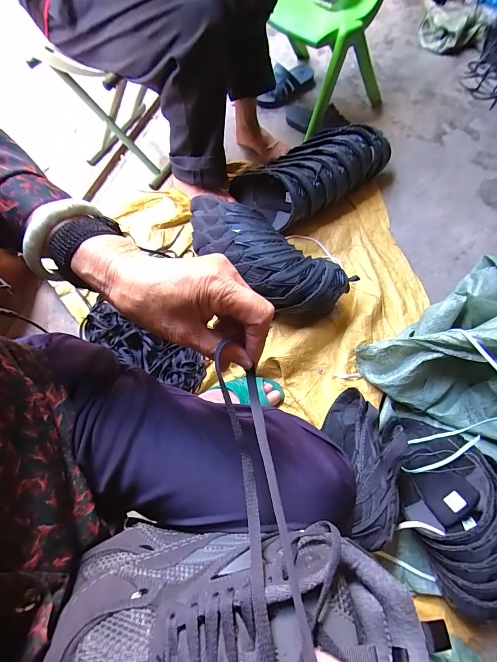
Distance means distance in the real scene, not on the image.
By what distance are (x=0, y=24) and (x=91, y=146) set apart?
28.7cm

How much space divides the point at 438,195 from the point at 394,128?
282mm

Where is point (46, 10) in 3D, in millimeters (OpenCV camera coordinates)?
(-415, -658, 671)

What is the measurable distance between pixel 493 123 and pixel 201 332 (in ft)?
4.55

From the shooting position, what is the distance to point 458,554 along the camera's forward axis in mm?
525

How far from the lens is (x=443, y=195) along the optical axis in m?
0.98

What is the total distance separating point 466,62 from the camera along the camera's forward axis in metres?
1.20

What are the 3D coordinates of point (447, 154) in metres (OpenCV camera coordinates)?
(0.642, -0.571, 1.057)

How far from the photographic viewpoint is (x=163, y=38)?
0.61 metres

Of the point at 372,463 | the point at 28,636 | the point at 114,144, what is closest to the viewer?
the point at 28,636

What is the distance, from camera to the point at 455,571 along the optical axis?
1.753ft

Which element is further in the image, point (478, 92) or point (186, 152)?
point (478, 92)

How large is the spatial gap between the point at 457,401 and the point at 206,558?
676 millimetres

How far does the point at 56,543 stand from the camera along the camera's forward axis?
231 mm

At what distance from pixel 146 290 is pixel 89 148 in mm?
976

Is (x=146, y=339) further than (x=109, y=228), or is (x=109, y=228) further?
(x=146, y=339)

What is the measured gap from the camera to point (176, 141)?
2.619 feet

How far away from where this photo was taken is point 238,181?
2.911 ft

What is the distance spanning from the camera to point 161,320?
9.48 inches

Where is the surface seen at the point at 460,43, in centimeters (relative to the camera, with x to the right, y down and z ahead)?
(78.3, -106.0, 120.7)

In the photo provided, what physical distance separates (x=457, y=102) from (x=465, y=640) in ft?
4.89

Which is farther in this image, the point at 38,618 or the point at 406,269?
the point at 406,269

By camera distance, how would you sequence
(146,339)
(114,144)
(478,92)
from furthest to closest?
(478,92), (114,144), (146,339)
